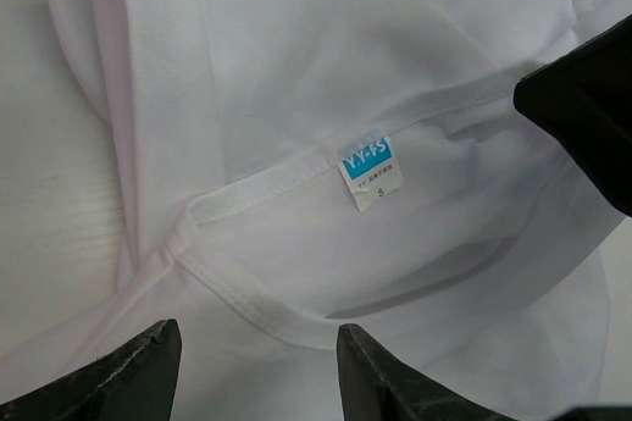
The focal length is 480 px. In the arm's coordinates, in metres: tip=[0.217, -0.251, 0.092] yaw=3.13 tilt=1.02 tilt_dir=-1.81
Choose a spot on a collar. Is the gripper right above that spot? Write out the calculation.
Collar: at (245, 303)
Going straight down, the gripper lands at: (234, 331)
Error right in the picture: about 0.004 m
Error up in the picture: about 0.011 m
Picture right, in the arm's axes = (cos(yaw), sin(yaw)) = (cos(3.13), sin(3.13)) = (-1.000, 0.012)
Picture up, in the arm's axes = (-sin(yaw), cos(yaw)) = (-0.012, -1.000)
Move = error right * picture right + error up * picture up = 0.004 * (-1.000, 0.012) + 0.011 * (-0.012, -1.000) = (-0.004, -0.011) m
Goal = tip + move = (0.217, -0.251) + (-0.004, -0.011) = (0.213, -0.262) m
Length of the move = sqrt((-0.004)^2 + (-0.011)^2) = 0.012 m
Lined up (within 0.02 m)? 0.012 < 0.02, so yes
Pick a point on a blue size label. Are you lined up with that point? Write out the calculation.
Blue size label: at (365, 166)
Going straight down, the gripper lands at: (234, 331)
Error right in the picture: about 0.060 m
Error up in the picture: about 0.072 m
Picture right, in the arm's axes = (cos(yaw), sin(yaw)) = (cos(3.13), sin(3.13)) = (-1.000, 0.012)
Picture up, in the arm's axes = (-sin(yaw), cos(yaw)) = (-0.012, -1.000)
Move = error right * picture right + error up * picture up = 0.060 * (-1.000, 0.012) + 0.072 * (-0.012, -1.000) = (-0.061, -0.071) m
Goal = tip + move = (0.217, -0.251) + (-0.061, -0.071) = (0.156, -0.322) m
Length of the move = sqrt((-0.061)^2 + (-0.071)^2) = 0.094 m
Lined up (within 0.02 m)? 0.094 >= 0.02, so no
